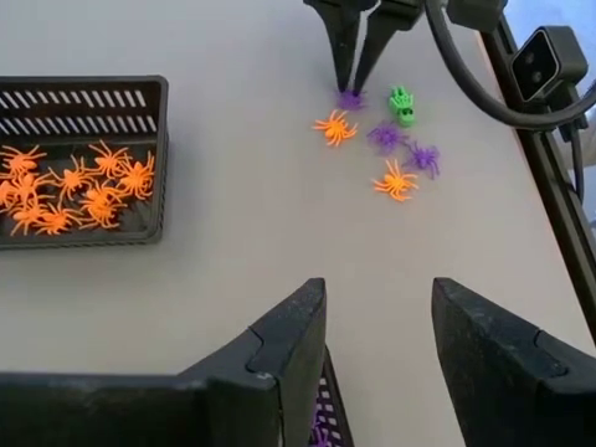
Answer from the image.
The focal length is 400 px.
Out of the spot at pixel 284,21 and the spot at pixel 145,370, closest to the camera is the spot at pixel 145,370.
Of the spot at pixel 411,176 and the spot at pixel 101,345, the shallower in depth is the spot at pixel 101,345.
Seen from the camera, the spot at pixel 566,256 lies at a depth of 28.7 cm.
